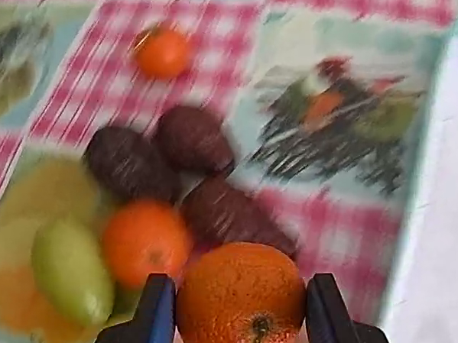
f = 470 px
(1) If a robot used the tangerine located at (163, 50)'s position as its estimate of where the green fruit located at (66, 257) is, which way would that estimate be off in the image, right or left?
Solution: Right
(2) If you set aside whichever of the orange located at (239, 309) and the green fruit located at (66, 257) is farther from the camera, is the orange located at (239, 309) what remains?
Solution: Yes
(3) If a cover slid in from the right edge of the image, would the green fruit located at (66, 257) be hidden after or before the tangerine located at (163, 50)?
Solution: After
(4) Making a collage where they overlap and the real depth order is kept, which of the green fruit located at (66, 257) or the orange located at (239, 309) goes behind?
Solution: The green fruit
